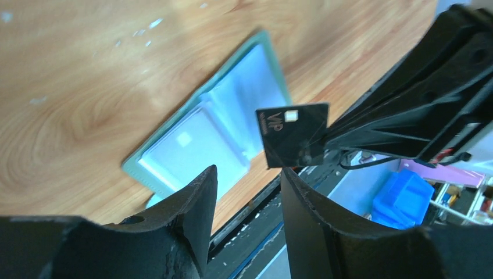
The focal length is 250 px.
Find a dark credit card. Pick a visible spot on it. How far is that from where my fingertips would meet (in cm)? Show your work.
Where the fingertips would meet: at (248, 171), depth ~ 14.9 cm
Dark credit card: at (293, 125), depth ~ 19.2 cm
Forward = object depth - fingertip depth = 19.2 - 14.9 = 4.3 cm
Right of the fingertips ~ 3.4 cm
Down from the fingertips ~ -3.0 cm
Distance = sqrt(forward**2 + right**2 + down**2) = sqrt(4.3**2 + 3.4**2 + (-3.0)**2) = 6.2 cm
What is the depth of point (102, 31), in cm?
14.1
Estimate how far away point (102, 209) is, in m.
0.178
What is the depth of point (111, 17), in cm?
14.1
